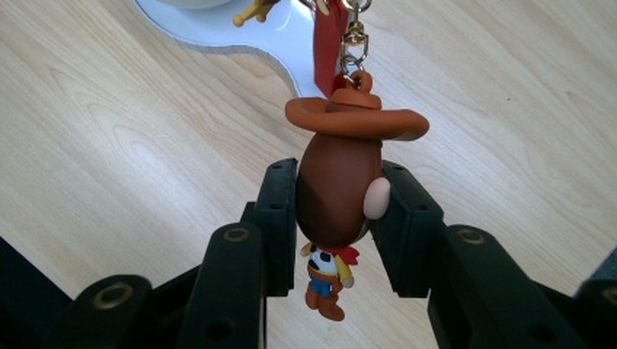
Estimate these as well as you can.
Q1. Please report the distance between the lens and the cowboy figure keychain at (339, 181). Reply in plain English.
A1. Approximately 8.9 centimeters.

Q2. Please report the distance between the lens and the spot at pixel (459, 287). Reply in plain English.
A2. Approximately 6.1 centimeters.

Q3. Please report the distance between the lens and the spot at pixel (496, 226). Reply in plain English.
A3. Approximately 27.6 centimeters.

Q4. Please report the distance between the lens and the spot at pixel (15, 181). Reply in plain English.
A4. Approximately 27.6 centimeters.

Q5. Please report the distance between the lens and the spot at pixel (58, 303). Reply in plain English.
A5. Approximately 33.3 centimeters.

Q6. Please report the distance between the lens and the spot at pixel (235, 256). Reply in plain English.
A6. Approximately 6.4 centimeters.

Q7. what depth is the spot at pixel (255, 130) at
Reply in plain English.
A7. Estimated at 27.6 centimeters.

